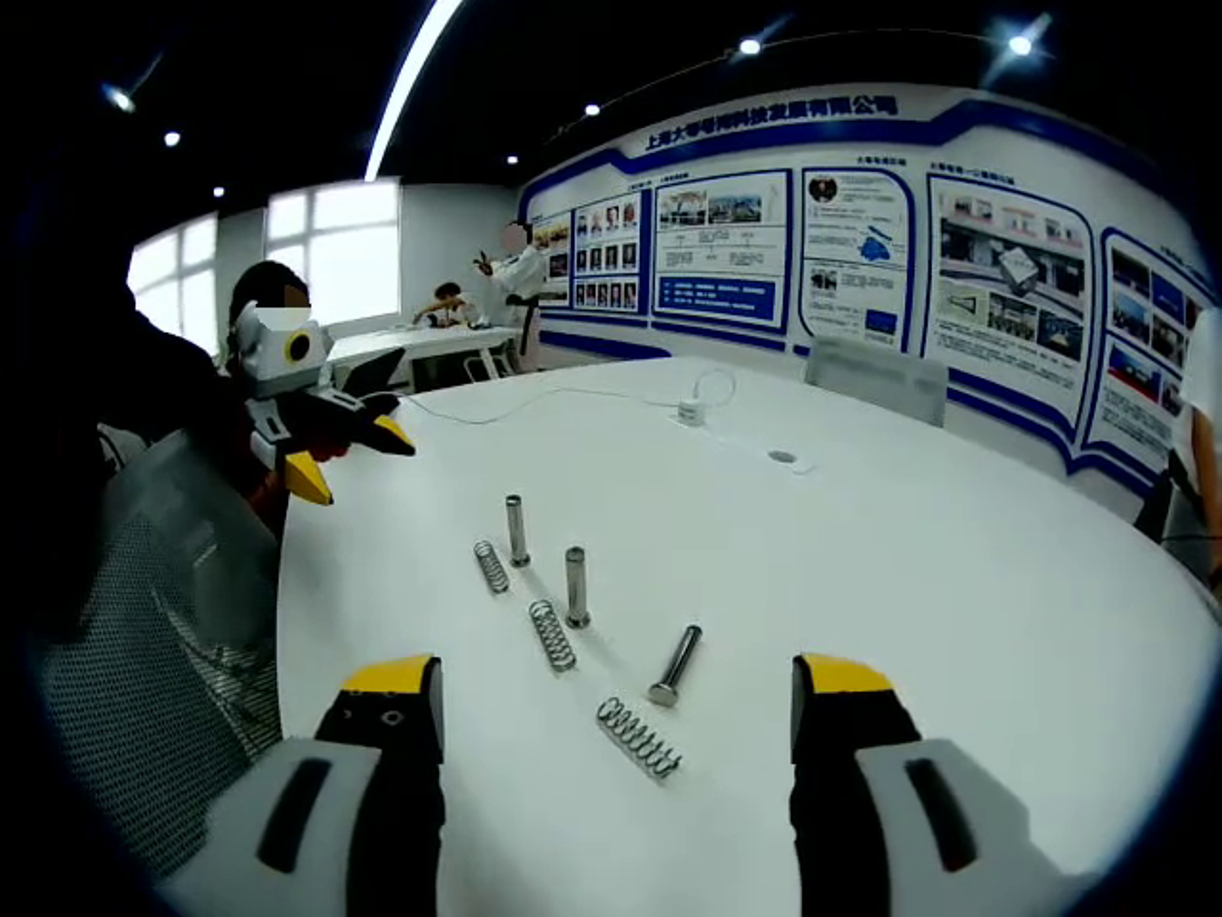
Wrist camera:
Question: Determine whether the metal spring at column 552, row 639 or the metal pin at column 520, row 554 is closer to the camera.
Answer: The metal spring

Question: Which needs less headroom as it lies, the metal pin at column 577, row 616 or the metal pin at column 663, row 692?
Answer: The metal pin at column 663, row 692

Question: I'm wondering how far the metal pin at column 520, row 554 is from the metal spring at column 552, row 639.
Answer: 8.9 cm

